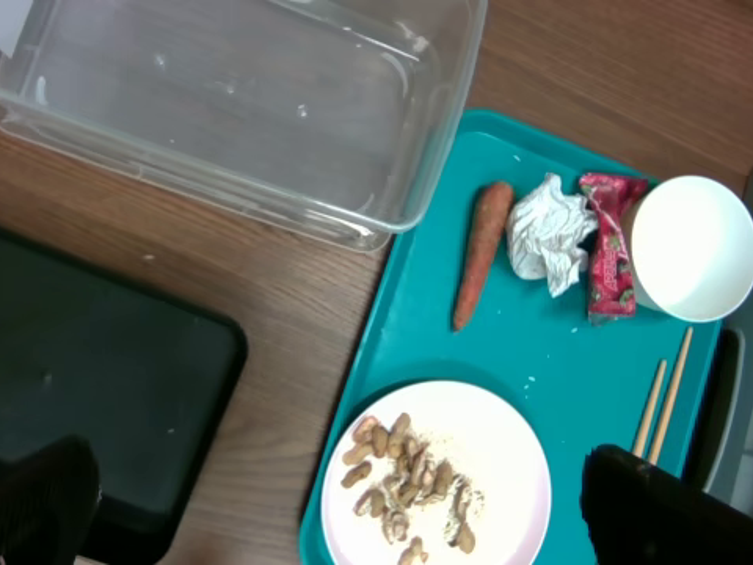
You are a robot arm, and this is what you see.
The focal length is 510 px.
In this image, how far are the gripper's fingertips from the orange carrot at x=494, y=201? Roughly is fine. 353 mm.
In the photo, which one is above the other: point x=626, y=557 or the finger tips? The finger tips.
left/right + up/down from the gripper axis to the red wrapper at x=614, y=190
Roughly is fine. Right by 229 mm / down by 45 mm.
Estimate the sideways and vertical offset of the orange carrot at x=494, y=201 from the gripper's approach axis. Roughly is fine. Right by 123 mm / down by 49 mm.
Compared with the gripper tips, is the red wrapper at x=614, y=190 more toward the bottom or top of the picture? Top.
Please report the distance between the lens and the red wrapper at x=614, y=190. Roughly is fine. 427 mm.
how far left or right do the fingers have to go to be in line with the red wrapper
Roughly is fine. Right by 229 mm.
